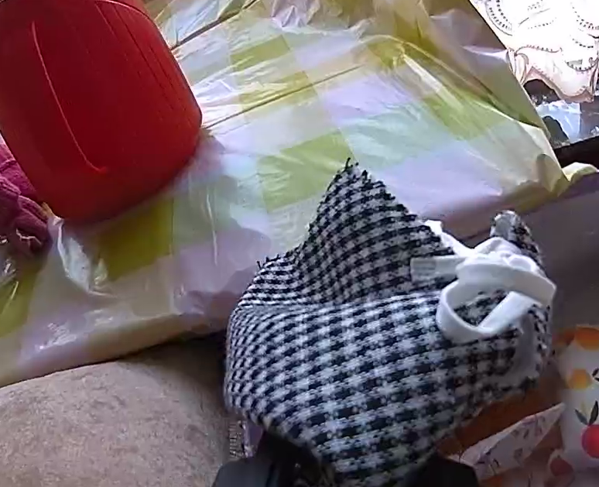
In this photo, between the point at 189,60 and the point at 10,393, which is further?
the point at 189,60

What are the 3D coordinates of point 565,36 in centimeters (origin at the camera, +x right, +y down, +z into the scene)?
(57.0, -48.5, 87.1)

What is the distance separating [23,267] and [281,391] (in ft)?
0.976

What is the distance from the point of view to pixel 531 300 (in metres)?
0.087

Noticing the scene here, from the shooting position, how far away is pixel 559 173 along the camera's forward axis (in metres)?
0.217

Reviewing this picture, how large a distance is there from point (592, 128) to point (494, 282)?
3.848 feet

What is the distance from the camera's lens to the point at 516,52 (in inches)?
36.34

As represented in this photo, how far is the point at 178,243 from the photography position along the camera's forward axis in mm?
265

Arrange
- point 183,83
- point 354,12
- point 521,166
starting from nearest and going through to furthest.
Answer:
point 521,166 → point 183,83 → point 354,12

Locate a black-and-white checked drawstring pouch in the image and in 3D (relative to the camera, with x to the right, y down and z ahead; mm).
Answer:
(366, 354), at (13, 22, 93)

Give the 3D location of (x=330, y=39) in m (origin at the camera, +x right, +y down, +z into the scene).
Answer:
(0.024, -0.189, 0.410)

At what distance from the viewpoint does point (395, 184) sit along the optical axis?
24.2cm

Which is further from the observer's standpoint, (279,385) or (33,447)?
(33,447)

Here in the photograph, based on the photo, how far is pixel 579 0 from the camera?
0.792 meters

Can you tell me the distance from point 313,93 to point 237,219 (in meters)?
0.133

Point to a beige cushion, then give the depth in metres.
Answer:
[30,479], 0.141 metres

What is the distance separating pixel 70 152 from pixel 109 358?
11.2 cm

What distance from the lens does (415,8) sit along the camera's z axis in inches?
12.27

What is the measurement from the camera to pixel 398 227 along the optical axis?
11.1 centimetres
